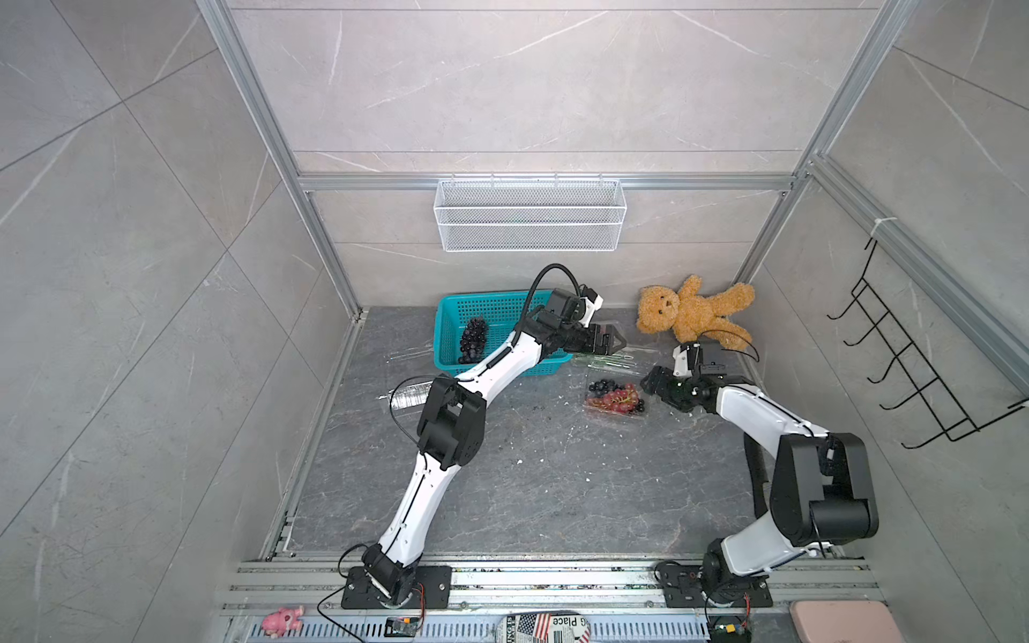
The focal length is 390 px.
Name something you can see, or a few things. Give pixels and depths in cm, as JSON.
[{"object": "white wire mesh shelf", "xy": [470, 221], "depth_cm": 90.0}]
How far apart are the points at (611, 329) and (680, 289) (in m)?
0.46
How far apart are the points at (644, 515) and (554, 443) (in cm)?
24.9
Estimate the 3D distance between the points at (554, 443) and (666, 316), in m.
0.49
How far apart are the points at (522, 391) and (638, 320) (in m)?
0.42
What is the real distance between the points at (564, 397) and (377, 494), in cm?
50.0
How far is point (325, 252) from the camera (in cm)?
106.3
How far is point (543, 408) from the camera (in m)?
1.01
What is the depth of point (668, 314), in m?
1.11
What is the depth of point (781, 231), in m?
1.02
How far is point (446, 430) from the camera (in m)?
0.61
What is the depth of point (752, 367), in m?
1.15
